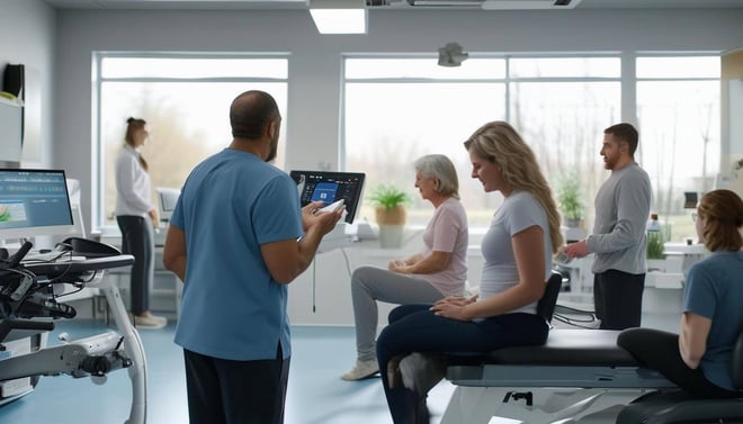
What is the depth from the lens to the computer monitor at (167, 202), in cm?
618.4
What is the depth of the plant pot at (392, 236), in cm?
618.8
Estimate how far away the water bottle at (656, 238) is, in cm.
583.2
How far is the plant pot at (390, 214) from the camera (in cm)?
614.1
